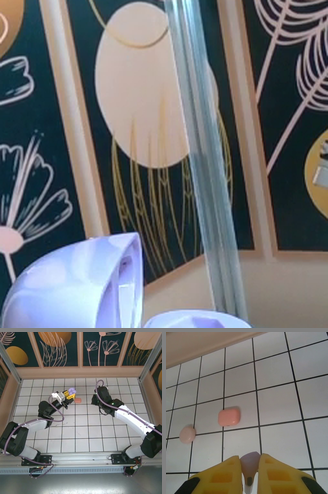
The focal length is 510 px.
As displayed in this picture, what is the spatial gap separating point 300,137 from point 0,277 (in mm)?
469

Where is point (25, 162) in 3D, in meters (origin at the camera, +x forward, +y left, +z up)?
(0.605, 0.162, 0.001)

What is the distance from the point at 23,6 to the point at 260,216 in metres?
0.47

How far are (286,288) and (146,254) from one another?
0.817 feet

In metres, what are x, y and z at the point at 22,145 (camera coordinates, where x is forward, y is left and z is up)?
(0.605, 0.164, 0.021)

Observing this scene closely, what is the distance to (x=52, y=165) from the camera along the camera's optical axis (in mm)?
635

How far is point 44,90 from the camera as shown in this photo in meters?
0.64

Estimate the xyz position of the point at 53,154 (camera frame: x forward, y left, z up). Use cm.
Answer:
(63.9, 13.5, 1.1)

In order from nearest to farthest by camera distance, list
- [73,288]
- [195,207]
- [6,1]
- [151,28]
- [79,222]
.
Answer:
[73,288]
[6,1]
[79,222]
[151,28]
[195,207]

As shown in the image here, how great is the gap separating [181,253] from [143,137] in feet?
0.65

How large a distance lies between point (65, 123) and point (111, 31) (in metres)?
0.17

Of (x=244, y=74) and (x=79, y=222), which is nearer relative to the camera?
(x=79, y=222)

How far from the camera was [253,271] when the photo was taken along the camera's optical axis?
860 mm

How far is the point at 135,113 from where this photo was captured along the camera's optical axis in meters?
0.76

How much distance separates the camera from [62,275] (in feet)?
0.24

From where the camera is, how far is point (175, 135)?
83.2 centimetres

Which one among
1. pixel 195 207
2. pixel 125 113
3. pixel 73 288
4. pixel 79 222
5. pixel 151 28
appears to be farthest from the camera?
pixel 195 207

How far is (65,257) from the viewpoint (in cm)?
7.9

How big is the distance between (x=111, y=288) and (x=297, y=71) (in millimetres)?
731

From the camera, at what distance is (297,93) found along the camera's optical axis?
0.76 meters

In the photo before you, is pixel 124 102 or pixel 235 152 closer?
pixel 124 102

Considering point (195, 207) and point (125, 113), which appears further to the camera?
point (195, 207)

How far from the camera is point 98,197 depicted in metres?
0.69
